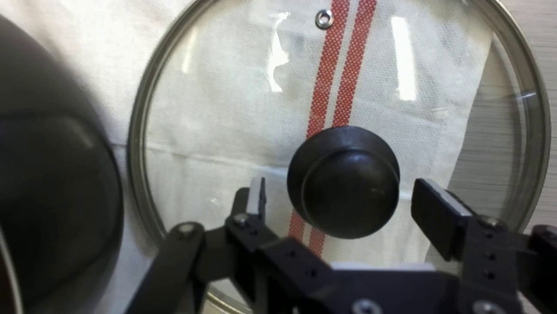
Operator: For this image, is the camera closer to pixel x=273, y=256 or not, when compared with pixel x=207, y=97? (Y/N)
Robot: Y
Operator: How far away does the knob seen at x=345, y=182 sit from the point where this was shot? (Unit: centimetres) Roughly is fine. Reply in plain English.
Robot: The depth is 14 cm.
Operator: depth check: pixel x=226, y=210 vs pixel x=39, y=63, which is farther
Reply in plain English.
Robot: That's pixel x=226, y=210.
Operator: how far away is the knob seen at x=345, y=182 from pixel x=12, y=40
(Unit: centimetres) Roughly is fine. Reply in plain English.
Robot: Roughly 16 cm.
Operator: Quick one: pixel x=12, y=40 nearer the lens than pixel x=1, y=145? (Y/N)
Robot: N
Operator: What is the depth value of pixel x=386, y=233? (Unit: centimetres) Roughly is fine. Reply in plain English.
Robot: About 21 cm.
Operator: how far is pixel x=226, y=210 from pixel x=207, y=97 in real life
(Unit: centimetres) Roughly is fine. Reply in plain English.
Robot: They're about 7 cm apart.
